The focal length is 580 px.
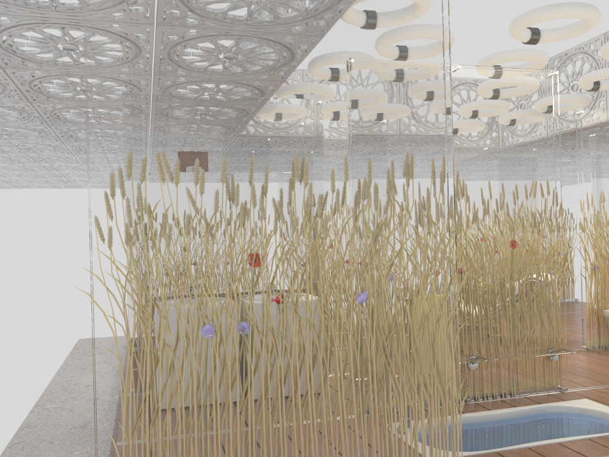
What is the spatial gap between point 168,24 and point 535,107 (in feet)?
10.4

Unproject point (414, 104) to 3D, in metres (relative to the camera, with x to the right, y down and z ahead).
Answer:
(0.57, -0.63, 2.97)

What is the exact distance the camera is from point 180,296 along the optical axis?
8.65 ft

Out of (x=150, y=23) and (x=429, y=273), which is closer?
(x=150, y=23)

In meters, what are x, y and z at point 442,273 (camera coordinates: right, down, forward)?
(0.72, 0.23, 2.99)

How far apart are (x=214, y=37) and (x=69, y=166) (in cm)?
918

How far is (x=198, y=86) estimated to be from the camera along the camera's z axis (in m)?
2.68

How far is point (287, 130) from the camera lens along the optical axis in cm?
279

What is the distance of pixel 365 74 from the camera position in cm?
290

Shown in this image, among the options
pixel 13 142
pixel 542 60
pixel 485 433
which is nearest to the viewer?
pixel 485 433

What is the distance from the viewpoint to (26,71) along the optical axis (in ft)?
16.2

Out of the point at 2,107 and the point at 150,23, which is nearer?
the point at 150,23

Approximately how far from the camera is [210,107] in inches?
106

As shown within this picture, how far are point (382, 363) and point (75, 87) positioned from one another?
13.7ft

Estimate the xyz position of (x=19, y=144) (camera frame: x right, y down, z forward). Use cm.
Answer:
(-417, -122, 848)

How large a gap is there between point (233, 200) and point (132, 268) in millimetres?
547

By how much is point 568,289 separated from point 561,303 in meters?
6.59

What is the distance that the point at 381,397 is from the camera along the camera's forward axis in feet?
9.47

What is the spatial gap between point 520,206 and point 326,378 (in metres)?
2.55

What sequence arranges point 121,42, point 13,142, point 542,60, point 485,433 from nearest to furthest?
point 121,42, point 485,433, point 542,60, point 13,142

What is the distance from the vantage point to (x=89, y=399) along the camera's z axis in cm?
550

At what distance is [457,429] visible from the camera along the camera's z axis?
3.00m
